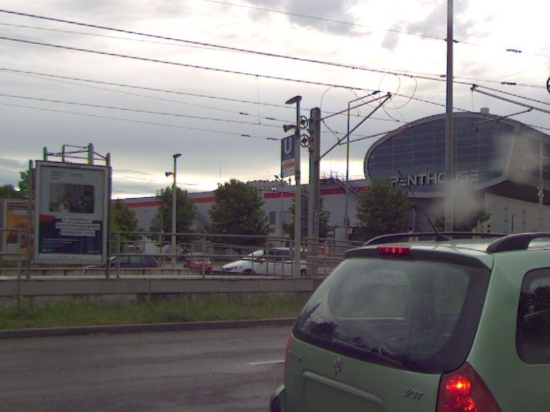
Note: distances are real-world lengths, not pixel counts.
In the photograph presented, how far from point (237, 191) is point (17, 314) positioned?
6865 cm

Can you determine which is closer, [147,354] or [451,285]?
[451,285]

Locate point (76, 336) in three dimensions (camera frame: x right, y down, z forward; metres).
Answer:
(-2.82, 1.82, 9.73)

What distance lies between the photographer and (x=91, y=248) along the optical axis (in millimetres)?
13262

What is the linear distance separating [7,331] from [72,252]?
324 cm

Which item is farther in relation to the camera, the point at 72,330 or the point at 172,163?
the point at 172,163

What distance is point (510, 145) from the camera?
73.7m

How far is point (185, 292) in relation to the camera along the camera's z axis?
43.8 ft

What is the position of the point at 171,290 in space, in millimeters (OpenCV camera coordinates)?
(-2081, 1673, 13726)

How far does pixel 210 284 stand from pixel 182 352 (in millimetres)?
5636

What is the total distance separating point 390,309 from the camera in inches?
95.5

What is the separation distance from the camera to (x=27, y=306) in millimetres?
11750

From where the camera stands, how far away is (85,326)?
34.8 ft

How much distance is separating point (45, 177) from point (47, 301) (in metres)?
2.47

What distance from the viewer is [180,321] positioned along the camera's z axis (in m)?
11.2

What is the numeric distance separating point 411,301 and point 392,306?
8 cm

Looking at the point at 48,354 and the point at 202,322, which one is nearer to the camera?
the point at 48,354

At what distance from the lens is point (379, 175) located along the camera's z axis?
73.3 metres

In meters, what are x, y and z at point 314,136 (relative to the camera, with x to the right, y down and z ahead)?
(1.82, -2.96, 29.36)

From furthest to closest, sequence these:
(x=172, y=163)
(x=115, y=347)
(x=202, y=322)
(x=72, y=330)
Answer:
(x=172, y=163) → (x=202, y=322) → (x=72, y=330) → (x=115, y=347)

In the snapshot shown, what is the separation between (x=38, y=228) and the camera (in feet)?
42.1

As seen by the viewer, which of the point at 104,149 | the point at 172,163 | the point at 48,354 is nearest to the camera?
the point at 48,354

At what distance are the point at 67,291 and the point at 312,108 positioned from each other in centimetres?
1822
